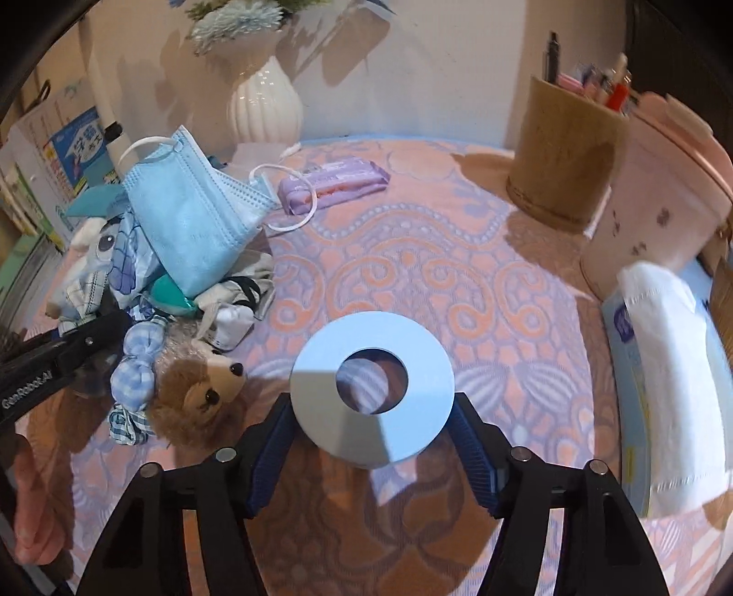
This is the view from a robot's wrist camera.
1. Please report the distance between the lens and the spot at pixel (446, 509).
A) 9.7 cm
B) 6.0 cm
A
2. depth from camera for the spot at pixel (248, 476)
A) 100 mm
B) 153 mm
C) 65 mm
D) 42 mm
C
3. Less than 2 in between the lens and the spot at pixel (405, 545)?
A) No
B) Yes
A
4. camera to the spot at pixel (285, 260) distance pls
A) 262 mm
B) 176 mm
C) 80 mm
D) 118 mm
B
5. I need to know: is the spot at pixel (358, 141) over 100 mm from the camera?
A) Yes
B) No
A
